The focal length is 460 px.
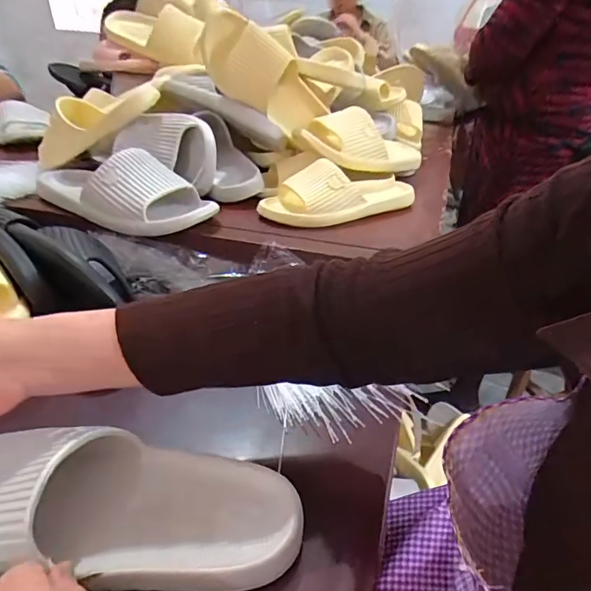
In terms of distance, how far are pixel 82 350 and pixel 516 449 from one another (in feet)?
0.993

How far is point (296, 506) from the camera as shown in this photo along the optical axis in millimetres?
320

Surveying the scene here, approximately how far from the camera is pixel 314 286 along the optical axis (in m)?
0.330

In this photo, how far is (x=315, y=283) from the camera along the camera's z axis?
0.329 meters

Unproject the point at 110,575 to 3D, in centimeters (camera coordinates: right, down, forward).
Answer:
(-11.5, 17.6, 28.8)

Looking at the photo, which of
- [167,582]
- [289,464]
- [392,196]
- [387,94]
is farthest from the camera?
[387,94]

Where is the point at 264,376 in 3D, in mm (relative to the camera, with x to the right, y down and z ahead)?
(-23, 63, 355)

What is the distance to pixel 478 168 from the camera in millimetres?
1233

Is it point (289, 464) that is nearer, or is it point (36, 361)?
point (36, 361)

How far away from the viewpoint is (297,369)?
0.353m

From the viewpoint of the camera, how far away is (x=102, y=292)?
47.8 centimetres

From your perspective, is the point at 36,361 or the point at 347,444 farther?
the point at 347,444

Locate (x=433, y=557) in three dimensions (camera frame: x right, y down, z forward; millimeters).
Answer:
(151, 287, 476)

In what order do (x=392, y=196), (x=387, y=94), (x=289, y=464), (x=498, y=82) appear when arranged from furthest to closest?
(x=498, y=82), (x=387, y=94), (x=392, y=196), (x=289, y=464)

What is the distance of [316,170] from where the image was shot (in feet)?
2.146

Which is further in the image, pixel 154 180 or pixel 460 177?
pixel 460 177

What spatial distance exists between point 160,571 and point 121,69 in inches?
43.23

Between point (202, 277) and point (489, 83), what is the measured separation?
99.4 cm

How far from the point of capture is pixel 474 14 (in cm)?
191.1

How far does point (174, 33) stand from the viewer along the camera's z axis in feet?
3.145

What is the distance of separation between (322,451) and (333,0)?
2.551 meters

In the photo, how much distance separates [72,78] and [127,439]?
3.270 feet

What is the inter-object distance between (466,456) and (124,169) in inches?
21.13
